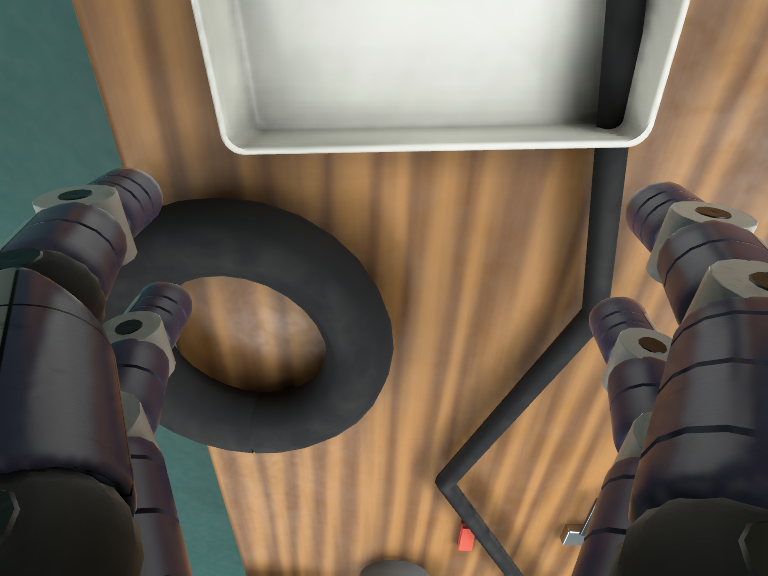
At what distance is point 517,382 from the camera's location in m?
0.533

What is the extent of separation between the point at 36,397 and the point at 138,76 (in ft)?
1.288

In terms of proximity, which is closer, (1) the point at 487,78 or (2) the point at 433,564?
(1) the point at 487,78

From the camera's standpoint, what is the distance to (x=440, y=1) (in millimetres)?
320

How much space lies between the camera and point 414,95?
0.355 meters

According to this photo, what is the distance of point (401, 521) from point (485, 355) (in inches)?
15.12

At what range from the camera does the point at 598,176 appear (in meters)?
0.360

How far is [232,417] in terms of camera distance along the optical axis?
0.497m

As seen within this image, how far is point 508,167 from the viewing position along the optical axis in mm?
391

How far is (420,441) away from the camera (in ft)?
1.965

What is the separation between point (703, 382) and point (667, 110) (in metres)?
0.384

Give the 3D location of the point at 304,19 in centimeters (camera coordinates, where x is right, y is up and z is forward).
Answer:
(-6.3, 21.3, 32.9)

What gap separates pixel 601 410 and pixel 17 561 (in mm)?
621

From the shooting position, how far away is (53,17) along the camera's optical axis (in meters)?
1.070

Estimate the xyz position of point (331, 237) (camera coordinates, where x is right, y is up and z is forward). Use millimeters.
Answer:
(-51, 49, 399)

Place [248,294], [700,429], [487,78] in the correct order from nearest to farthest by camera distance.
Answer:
[700,429] → [487,78] → [248,294]

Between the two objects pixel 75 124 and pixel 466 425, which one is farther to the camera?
pixel 75 124

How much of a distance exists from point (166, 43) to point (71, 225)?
303 mm

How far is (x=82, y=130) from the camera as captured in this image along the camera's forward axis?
47.85 inches

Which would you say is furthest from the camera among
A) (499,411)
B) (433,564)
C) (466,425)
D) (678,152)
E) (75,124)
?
(75,124)

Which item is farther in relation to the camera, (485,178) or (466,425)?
(466,425)

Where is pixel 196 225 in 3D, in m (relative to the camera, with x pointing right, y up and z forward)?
(-0.164, 0.055, 0.362)

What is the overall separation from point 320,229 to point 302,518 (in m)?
0.556
